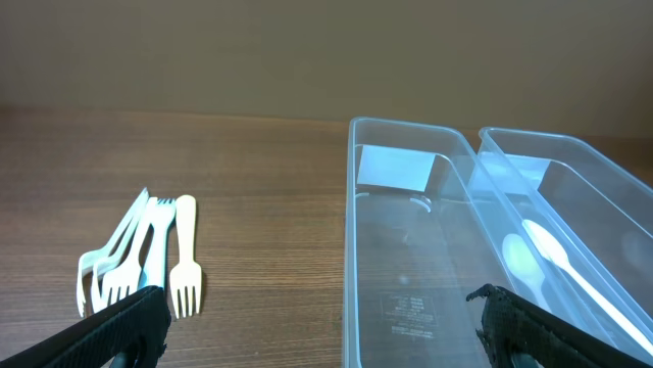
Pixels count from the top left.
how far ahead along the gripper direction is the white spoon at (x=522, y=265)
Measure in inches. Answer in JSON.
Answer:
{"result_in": 6.3}
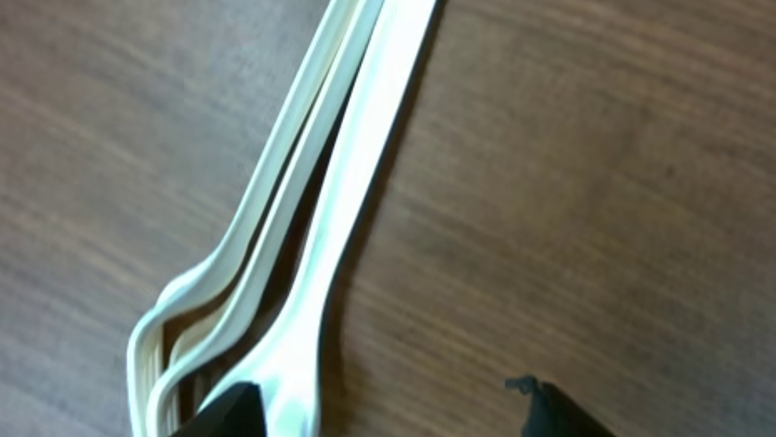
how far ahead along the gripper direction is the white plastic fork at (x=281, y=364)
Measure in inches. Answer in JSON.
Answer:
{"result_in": 1.2}
